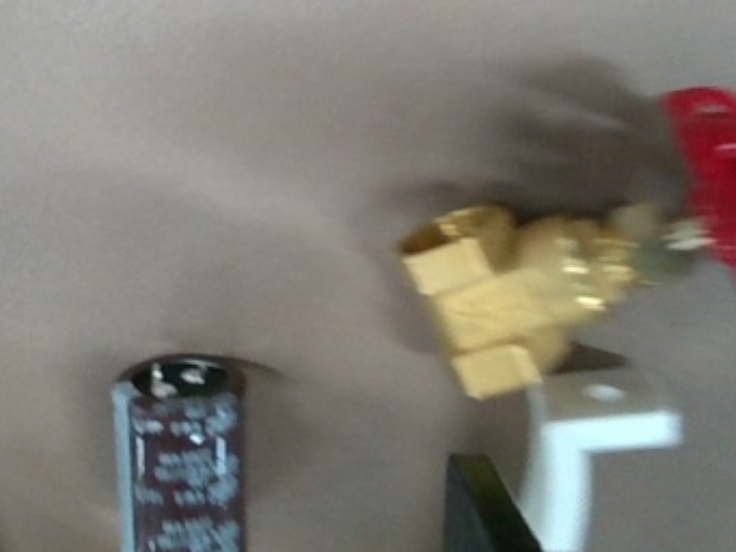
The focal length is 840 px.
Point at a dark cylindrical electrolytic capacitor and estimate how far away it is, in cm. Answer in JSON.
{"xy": [180, 404], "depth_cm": 17.9}
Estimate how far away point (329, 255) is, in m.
0.19
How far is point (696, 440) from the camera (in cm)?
19.1
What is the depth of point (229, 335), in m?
0.20
